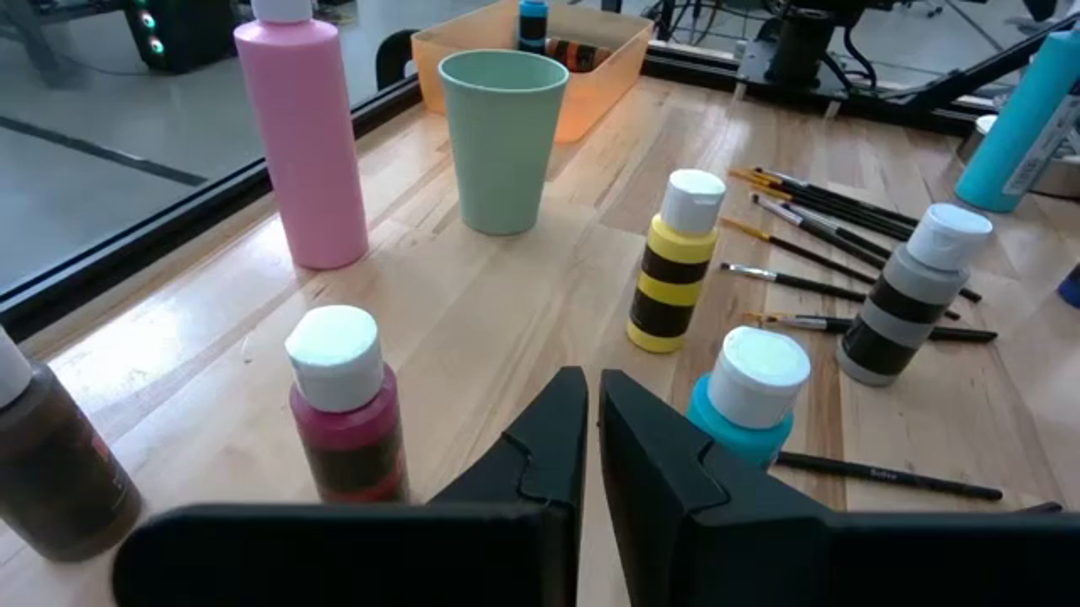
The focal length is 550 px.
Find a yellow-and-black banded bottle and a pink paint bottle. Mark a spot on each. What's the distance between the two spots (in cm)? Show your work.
Yellow-and-black banded bottle: pixel (680, 245), depth: about 26.9 cm
Pink paint bottle: pixel (287, 42), depth: about 26.3 cm
Gap across the image: about 21.6 cm
Depth gap = 26.9 - 26.3 = 0.6 cm
Straight-line distance = sqrt(gap across the image^2 + depth gap^2) = sqrt(21.6^2 + 0.6^2) = 21.6 cm
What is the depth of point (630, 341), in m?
0.315
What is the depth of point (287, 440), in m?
0.245
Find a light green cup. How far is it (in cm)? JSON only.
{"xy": [493, 142], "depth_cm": 34.2}
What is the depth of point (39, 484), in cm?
18.0
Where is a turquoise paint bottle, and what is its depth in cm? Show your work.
Location: (745, 395)
Edges: (715, 370), (792, 412)
Apparent span = sqrt((792 - 715)^2 + (412 - 370)^2) = 88 px
Real span: about 2.8 cm
Depth = focal length * real span / apparent span = 550 * 2.8 / 88 = 17.5 cm
